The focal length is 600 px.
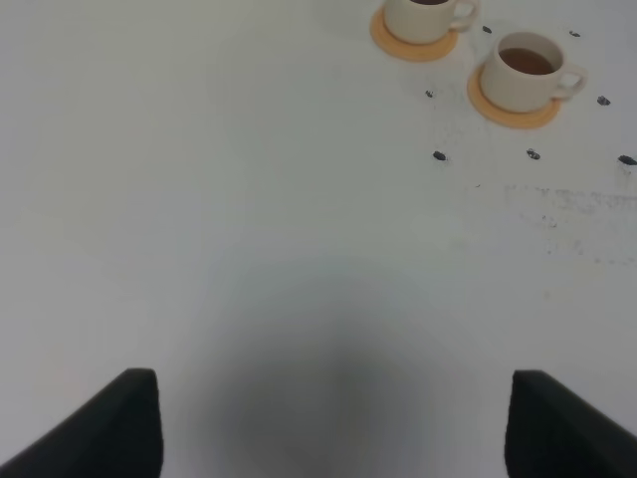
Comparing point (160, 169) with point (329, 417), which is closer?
point (329, 417)

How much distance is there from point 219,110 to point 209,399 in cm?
21.7

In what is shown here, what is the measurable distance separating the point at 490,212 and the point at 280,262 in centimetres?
14.3

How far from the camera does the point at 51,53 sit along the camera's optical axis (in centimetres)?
46.5

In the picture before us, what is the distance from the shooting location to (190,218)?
14.92 inches

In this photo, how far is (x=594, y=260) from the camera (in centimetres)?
37.8

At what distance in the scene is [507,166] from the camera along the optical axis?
42.1 centimetres

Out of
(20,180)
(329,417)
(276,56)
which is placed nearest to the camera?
(329,417)

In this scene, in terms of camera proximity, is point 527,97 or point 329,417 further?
point 527,97

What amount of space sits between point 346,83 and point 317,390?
0.812ft

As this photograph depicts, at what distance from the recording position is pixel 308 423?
1.006ft

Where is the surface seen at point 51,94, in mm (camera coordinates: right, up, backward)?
(-191, 101, -438)

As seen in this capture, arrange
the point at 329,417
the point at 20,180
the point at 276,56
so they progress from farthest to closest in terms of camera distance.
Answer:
the point at 276,56, the point at 20,180, the point at 329,417

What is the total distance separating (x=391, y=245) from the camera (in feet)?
1.234

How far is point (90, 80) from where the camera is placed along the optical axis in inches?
17.70

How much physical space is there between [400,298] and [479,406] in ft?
0.240

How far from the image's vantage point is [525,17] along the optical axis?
52.9 cm

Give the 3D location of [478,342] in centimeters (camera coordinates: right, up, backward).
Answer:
(9.0, -6.0, -33.9)

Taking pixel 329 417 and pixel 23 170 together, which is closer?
pixel 329 417

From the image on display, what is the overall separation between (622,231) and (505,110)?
0.389ft

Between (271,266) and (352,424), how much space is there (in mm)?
105

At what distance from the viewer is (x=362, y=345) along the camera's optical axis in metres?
0.334

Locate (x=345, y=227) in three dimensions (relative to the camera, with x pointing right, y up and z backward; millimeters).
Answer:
(18, 5, -382)
